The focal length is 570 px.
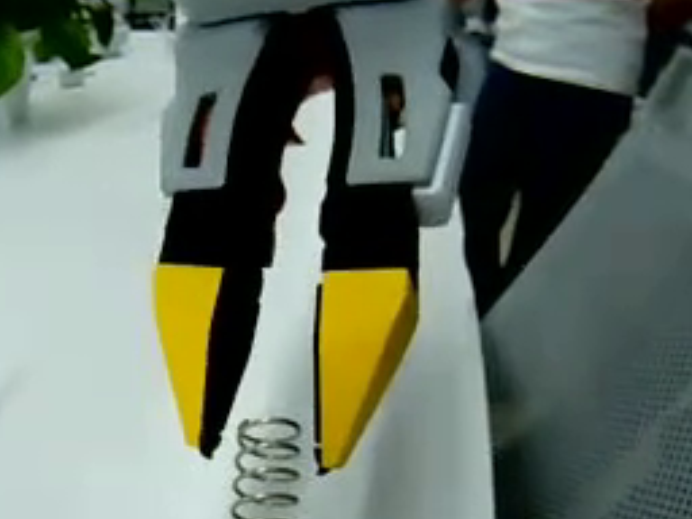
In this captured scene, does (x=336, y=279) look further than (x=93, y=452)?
No

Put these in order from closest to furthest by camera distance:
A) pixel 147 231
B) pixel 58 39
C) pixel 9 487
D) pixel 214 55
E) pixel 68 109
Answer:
pixel 214 55, pixel 9 487, pixel 147 231, pixel 58 39, pixel 68 109

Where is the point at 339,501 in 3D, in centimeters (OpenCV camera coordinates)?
(-0.1, 9.7, 21.8)

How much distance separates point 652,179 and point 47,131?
650mm

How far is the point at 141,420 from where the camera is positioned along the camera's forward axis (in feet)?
0.790

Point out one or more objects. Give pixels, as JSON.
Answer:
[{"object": "loose spring", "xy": [268, 506]}]

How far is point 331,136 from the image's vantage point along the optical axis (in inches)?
27.54

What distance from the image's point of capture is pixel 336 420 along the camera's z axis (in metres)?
0.128

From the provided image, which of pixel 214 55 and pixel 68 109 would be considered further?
pixel 68 109

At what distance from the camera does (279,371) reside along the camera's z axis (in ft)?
0.944

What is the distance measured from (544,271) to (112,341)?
9.94 inches

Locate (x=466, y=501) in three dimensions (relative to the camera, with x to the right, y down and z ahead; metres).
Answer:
(0.055, 0.101, 0.226)

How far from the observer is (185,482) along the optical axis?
21.4 centimetres

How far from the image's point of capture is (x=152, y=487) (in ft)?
0.681

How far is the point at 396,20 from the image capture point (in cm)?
15.5

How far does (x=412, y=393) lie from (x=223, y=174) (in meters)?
0.176

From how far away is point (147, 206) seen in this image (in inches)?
17.83

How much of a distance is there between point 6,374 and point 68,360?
1.36 inches
